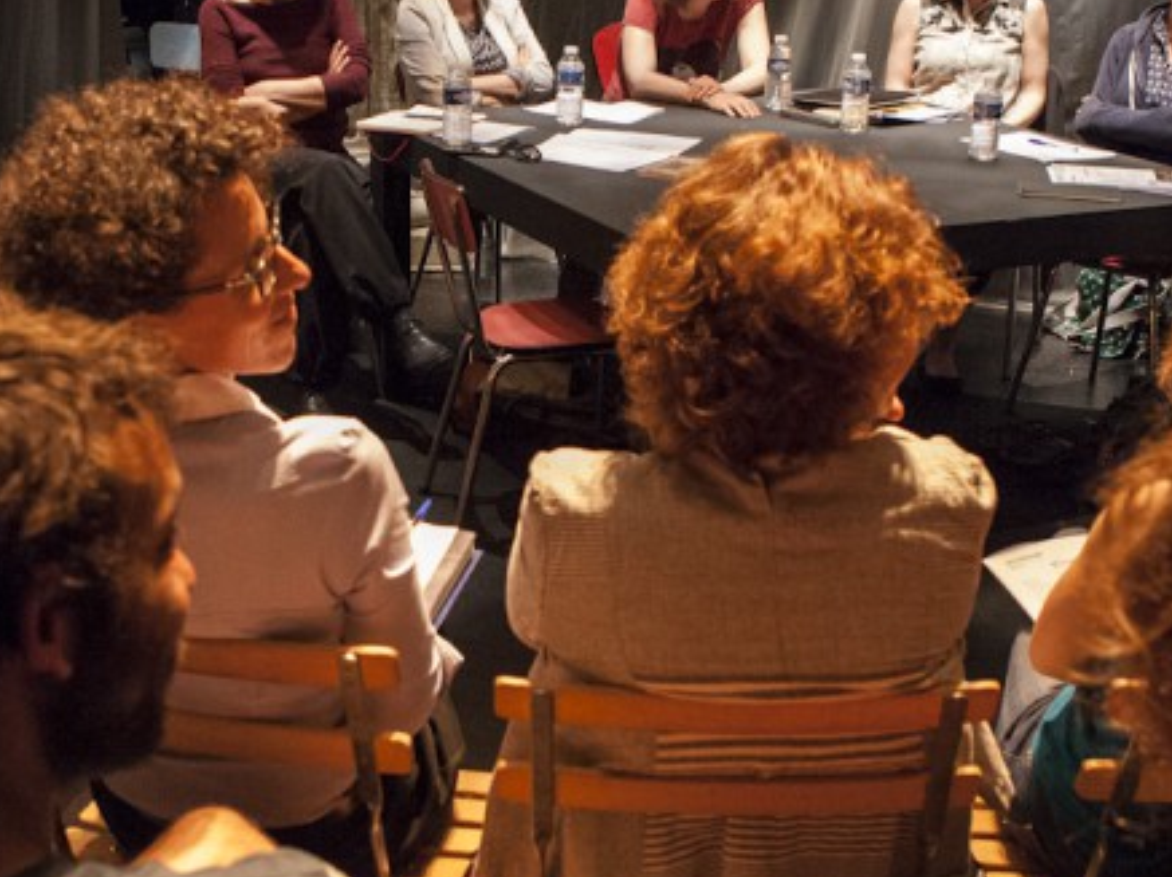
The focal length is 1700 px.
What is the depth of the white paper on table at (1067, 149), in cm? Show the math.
Opposite edges: (1004, 131), (1112, 158)
Real span ≈ 28.7 cm
Span in pixels = sqrt((1112 - 1004)^2 + (158 - 131)^2) = 111 px
Depth = focal length * real span / span in pixels = 1700 * 28.7 / 111 = 439.5 cm
